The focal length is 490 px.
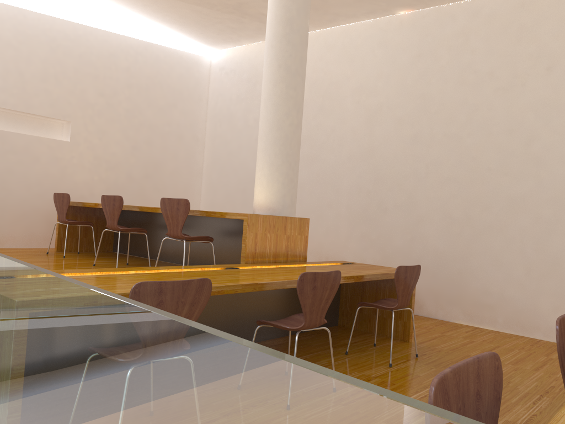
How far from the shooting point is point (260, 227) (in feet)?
12.5

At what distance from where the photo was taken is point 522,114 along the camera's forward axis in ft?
15.9

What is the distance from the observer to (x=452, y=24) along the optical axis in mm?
5381

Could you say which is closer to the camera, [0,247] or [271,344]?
[271,344]

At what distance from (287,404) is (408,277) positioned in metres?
2.96

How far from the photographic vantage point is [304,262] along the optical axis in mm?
4165

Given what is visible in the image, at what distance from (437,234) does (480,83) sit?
1.66 m

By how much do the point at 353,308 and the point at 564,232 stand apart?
2.09 meters

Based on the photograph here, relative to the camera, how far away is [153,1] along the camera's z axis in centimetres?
618

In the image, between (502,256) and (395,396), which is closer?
(395,396)

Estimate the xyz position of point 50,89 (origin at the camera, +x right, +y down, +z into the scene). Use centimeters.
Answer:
(-291, -154, 613)

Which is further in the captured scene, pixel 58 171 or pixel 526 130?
pixel 58 171

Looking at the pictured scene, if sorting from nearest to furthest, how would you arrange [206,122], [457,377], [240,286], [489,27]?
[457,377]
[240,286]
[489,27]
[206,122]

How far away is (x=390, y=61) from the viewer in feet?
19.2

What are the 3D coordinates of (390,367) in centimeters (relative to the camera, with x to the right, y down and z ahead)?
(74, 107, 336)

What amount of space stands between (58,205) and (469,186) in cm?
444

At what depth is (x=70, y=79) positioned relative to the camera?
20.7ft

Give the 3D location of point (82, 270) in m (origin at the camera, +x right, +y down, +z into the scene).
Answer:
(-1.08, 0.32, 2.64)

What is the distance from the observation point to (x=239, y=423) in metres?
0.74

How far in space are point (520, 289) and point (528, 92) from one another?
6.34 feet

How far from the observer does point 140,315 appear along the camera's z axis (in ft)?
3.17

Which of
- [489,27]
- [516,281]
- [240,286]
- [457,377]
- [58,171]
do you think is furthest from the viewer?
[58,171]

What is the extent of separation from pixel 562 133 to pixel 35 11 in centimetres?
614
